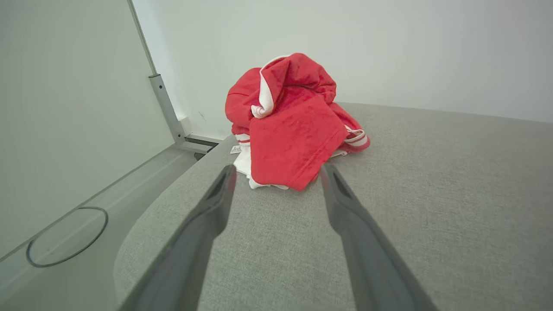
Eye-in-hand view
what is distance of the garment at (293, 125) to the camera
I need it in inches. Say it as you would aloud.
eleven inches
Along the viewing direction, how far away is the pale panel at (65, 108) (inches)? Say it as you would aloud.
twenty-four inches
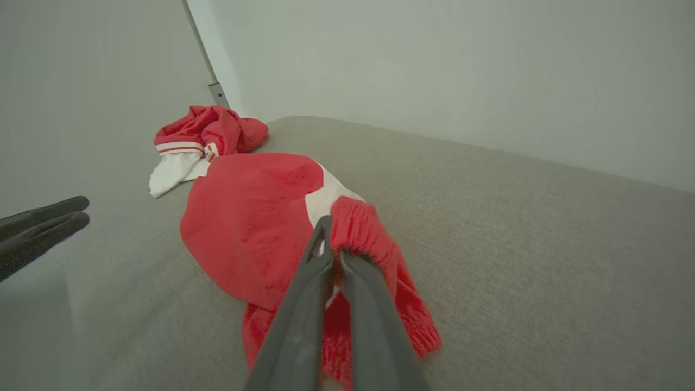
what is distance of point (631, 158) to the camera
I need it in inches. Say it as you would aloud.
fifteen inches
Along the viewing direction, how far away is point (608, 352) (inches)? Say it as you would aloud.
six inches
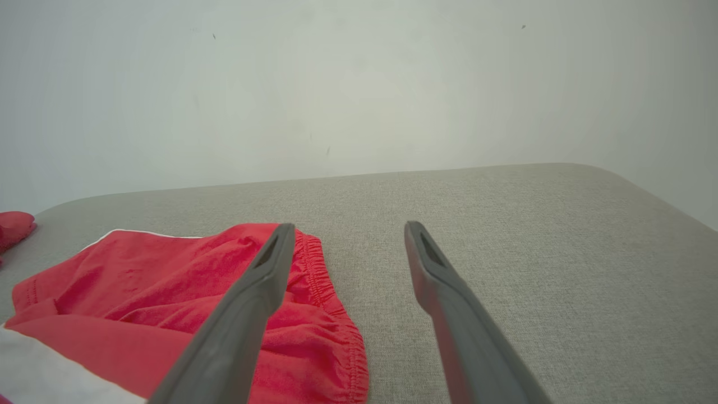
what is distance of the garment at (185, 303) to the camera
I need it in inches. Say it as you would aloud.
eight inches
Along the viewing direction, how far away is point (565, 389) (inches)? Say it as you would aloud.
six inches
